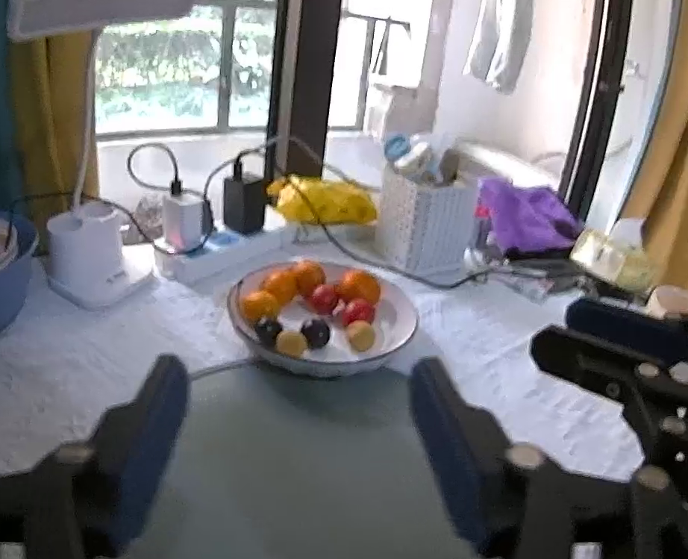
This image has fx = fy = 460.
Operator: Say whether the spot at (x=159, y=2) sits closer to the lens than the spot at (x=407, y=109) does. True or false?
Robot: True
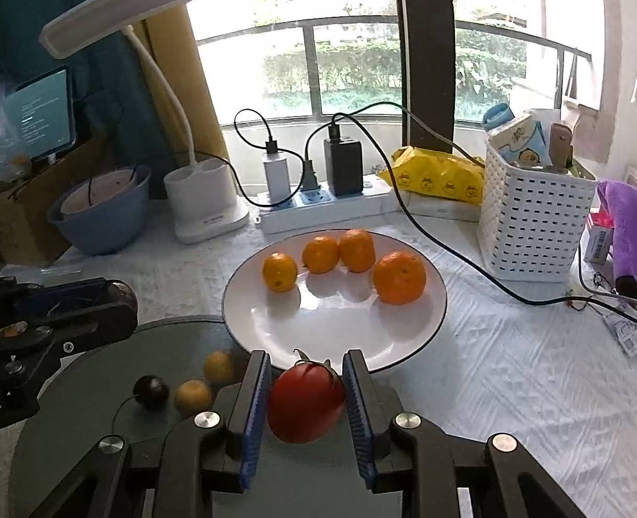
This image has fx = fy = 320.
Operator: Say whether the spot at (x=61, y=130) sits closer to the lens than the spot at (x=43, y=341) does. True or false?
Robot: False
